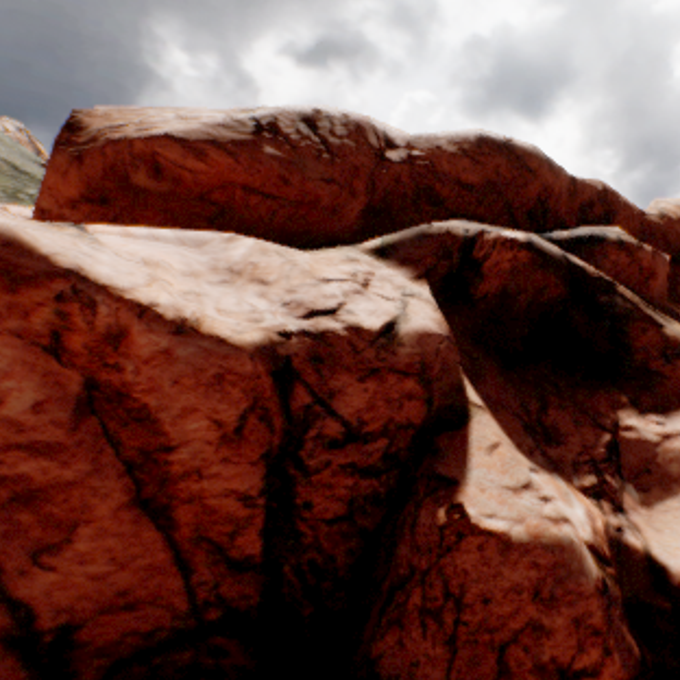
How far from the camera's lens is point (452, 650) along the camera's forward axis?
42.4 ft

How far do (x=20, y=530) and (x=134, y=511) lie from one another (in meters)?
1.90

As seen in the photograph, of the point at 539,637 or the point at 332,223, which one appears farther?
the point at 332,223

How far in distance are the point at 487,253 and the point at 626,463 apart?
23.7 feet

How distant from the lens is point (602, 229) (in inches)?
945

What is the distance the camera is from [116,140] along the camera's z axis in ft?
81.7

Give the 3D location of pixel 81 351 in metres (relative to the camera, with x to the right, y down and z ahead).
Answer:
(-4.76, 0.22, 14.45)

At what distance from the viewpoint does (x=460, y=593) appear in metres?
13.1

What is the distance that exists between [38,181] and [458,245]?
67765 mm

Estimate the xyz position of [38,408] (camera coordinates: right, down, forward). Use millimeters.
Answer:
(-5504, 1287, 14416)

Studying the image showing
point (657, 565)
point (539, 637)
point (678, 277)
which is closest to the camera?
point (539, 637)

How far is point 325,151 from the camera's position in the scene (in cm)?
2531

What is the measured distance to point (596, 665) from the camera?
39.9 feet

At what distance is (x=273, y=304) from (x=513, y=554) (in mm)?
8051

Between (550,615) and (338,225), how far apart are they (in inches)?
643

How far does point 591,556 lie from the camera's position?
13.1 meters

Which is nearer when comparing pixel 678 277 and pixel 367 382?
pixel 367 382

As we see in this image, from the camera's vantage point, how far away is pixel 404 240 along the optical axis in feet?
71.7

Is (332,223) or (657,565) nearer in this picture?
(657,565)

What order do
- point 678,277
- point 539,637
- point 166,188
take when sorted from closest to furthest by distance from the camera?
point 539,637 < point 166,188 < point 678,277

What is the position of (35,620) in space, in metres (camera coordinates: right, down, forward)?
(-5.44, 5.19, 14.19)

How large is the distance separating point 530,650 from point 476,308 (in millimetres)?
10274

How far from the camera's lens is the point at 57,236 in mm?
15568
